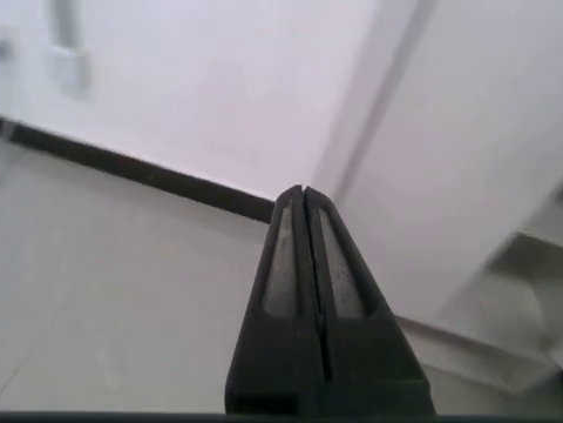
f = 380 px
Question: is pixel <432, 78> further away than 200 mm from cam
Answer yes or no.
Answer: Yes

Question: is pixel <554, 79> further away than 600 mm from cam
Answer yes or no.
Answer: No

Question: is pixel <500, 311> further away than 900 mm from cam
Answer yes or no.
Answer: No

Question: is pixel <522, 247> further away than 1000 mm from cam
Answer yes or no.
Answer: No

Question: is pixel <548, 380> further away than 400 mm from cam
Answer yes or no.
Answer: Yes

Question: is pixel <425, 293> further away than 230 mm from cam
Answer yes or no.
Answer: Yes

